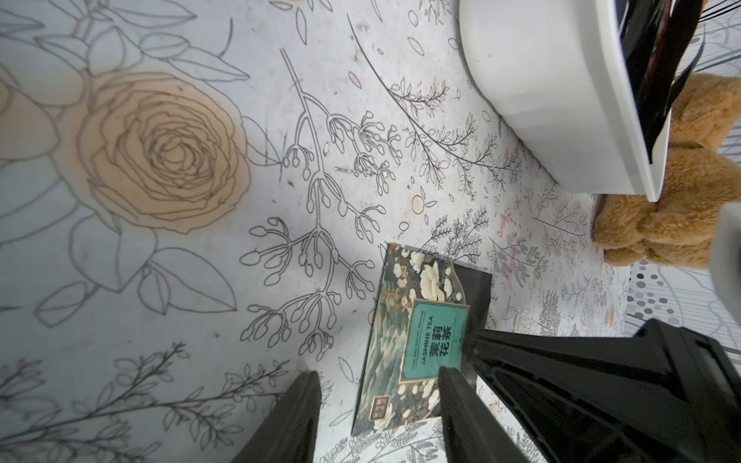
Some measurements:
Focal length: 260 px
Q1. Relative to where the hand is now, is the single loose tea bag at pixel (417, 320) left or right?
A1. That's right.

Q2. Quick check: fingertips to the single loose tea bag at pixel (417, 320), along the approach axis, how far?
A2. The single loose tea bag at pixel (417, 320) is 3.9 cm ahead.

